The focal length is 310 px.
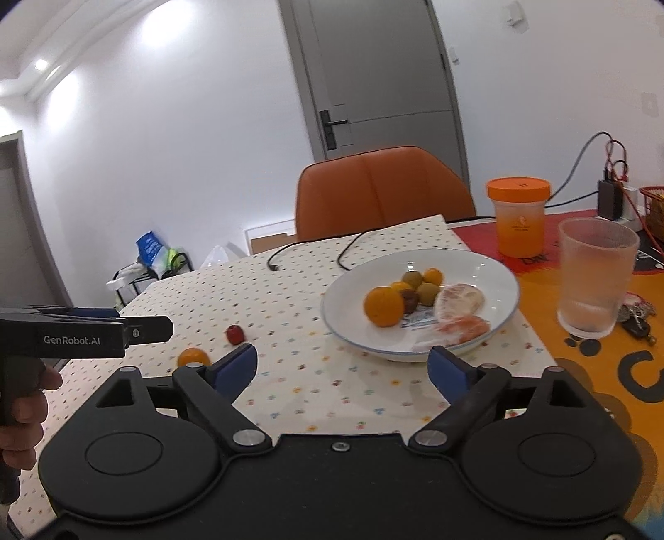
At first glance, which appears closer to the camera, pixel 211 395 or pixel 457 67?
pixel 211 395

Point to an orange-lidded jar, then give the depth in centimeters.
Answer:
(518, 220), 38.4 centimeters

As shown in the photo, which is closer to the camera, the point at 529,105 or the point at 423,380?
the point at 423,380

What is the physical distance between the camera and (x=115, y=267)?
2.008 meters

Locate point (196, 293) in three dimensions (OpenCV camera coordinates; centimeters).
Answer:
(-27.5, 3.5, 54.4)

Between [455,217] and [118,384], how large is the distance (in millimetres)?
810

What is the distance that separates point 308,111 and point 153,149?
106.6 cm

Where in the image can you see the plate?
(332, 315)

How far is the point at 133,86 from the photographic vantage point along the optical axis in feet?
4.796

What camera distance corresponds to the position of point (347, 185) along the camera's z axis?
0.761 metres

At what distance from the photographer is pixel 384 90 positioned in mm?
1530

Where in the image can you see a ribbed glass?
(595, 282)

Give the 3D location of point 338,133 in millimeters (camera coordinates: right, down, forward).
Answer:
(-16, -803, 1638)

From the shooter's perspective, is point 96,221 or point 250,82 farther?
point 96,221

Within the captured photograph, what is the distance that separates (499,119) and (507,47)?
0.362 meters

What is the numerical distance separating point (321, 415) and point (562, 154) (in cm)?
103.1

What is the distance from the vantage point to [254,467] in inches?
1.87

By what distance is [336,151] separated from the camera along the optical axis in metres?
1.685

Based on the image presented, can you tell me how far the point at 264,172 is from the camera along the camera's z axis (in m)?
1.751

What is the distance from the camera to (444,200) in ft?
2.536
